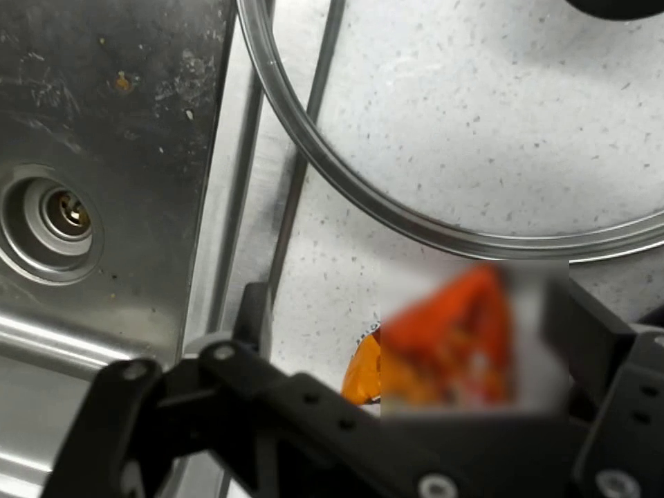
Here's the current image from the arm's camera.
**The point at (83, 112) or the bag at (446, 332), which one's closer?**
the bag at (446, 332)

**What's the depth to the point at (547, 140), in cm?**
24.4 centimetres

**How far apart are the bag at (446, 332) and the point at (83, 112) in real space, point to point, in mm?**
329 millimetres

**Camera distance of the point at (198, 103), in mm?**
380 millimetres

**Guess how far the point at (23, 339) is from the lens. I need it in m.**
0.459 metres

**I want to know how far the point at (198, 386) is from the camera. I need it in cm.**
10.9 centimetres

